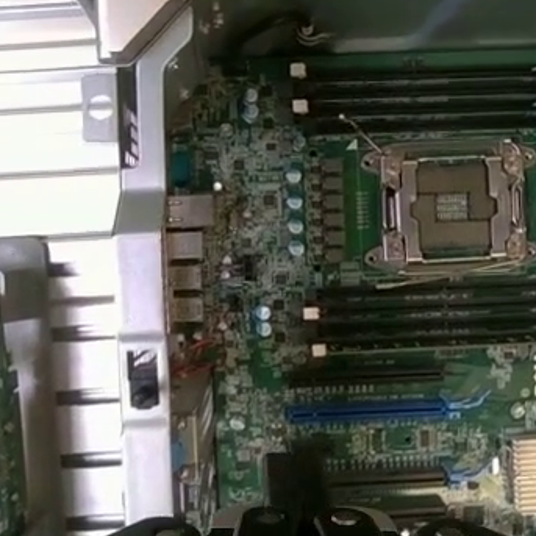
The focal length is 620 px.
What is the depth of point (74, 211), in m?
0.38
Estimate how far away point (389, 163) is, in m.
0.35
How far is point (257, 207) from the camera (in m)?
0.35
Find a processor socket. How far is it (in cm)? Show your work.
Location: (455, 207)
Opposite edges: (383, 207), (523, 203)
Span in the image = √((523 - 383)² + (207 - 203)²) = 140 px
True span ≈ 8.0 cm
Depth = focal length × true span / span in the image = 620 × 8.0 / 140 = 35.4 cm
